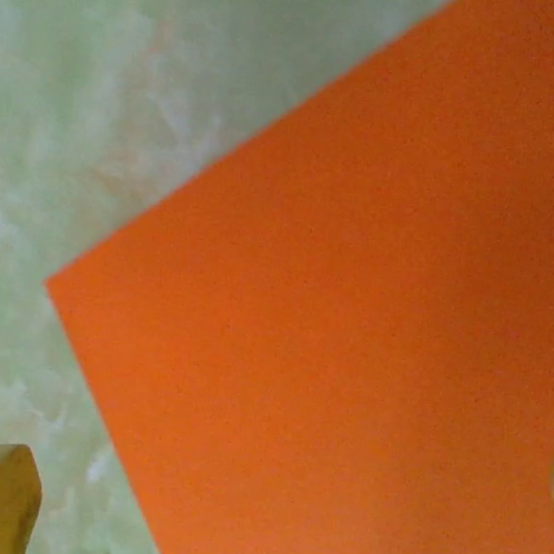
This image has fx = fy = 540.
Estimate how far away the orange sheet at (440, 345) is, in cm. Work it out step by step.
Physical size ≈ 12.4 cm
Edge pixels: (285, 118), (551, 507)
Apparent size = √((551 - 285)² + (507 - 118)²) = 471 px
Distance from the camera = focal length × physical size / apparent size = 540 × 12.4 / 471 = 14.2 cm
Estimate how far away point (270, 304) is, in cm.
16.3
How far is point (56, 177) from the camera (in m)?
0.196
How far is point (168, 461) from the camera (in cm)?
18.5
